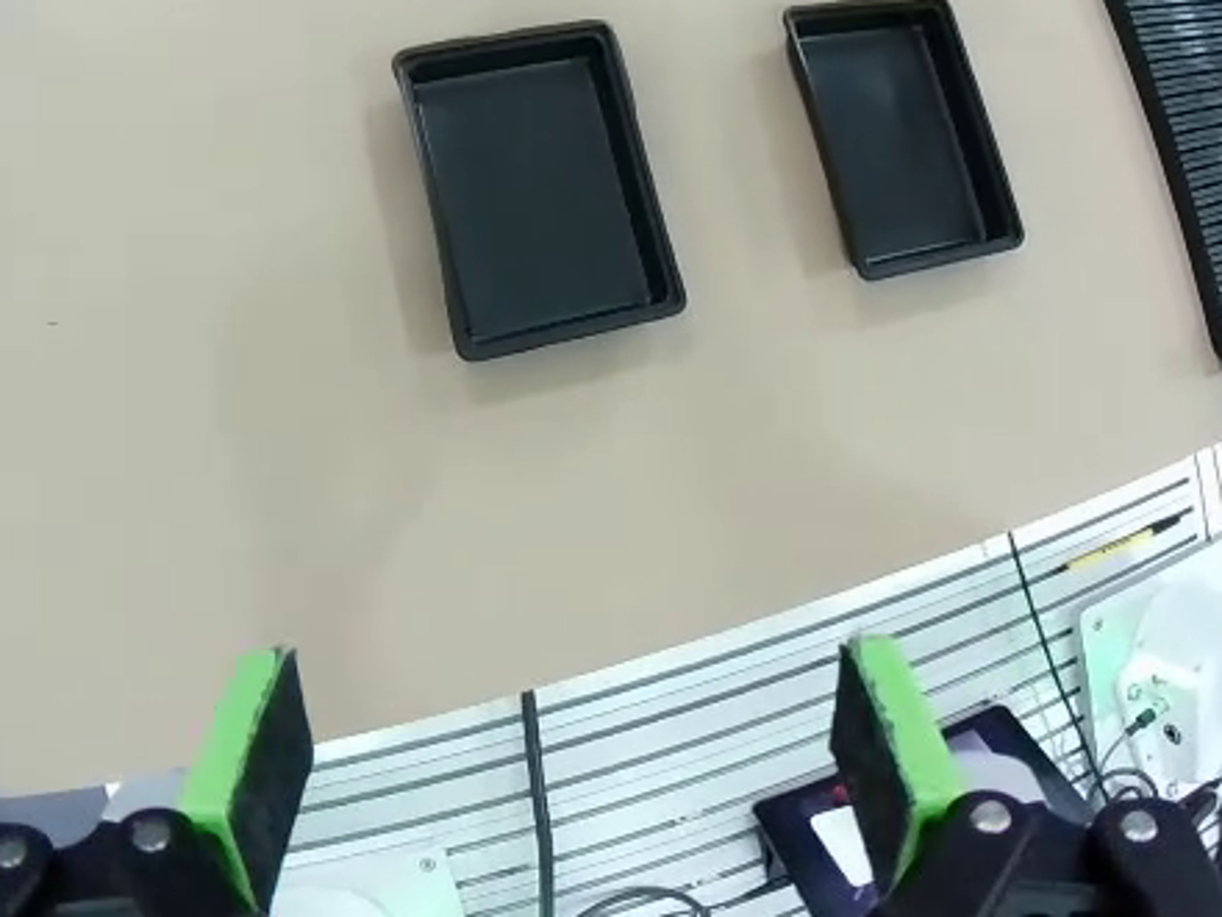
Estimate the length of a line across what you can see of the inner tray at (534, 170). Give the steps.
True size ≈ 18.9 cm
Edge pixels: (506, 37), (573, 338)
Size in pixels = √((573 - 506)² + (338 - 37)²) = 308 px
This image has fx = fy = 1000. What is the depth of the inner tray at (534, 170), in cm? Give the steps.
Distance = focal length · true size / size in pixels = 1000 · 18.9 / 308 = 61.4 cm
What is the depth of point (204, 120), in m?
0.569
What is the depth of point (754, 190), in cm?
63.7
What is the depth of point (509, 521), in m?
0.584
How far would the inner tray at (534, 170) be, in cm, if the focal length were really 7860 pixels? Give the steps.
Distance = focal length · true size / size in pixels = 7860 · 18.9 / 308 = 482.3 cm
